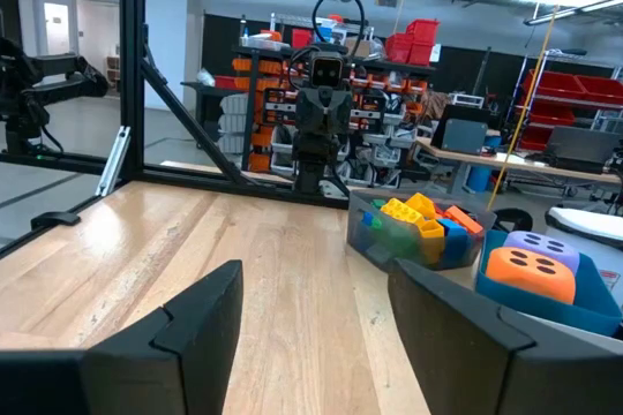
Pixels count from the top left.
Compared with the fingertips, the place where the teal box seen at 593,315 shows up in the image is lower.
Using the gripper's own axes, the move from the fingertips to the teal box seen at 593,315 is 28.5 cm to the right, 15.9 cm down and 19.8 cm forward.
